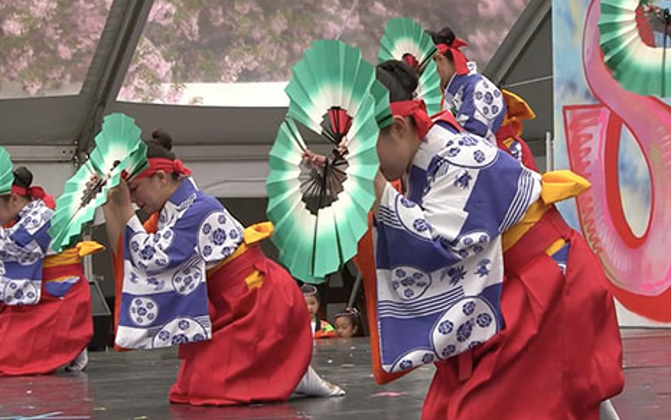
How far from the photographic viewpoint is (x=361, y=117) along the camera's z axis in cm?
321

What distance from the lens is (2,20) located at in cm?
980

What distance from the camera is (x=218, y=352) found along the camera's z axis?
17.0 feet

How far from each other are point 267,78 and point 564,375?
784 cm

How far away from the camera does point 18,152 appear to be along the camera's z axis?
33.3 ft

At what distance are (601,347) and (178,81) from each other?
25.2 feet

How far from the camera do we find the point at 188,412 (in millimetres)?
4887

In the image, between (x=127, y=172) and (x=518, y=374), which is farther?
(x=127, y=172)

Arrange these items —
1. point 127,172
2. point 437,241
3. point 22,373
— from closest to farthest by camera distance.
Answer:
1. point 437,241
2. point 127,172
3. point 22,373

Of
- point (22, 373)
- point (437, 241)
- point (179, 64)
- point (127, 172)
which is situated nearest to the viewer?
point (437, 241)

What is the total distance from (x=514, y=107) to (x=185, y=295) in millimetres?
2593

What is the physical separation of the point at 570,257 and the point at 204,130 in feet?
25.1

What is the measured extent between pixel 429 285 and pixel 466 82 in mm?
3150

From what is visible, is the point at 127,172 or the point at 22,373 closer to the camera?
the point at 127,172

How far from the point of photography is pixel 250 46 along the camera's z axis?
10702mm

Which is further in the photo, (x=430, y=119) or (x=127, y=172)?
(x=127, y=172)

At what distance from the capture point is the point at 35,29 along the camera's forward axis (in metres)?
9.94

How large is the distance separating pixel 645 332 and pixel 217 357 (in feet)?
12.2

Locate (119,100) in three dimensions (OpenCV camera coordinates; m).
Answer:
(-1.61, -0.82, 10.51)

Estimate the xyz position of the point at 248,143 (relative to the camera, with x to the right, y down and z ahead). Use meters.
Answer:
(-0.67, -0.52, 10.93)

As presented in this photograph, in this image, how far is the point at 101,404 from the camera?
5.40 metres

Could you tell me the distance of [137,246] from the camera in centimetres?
508

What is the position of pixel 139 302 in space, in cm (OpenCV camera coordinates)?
(-71, 34, 514)
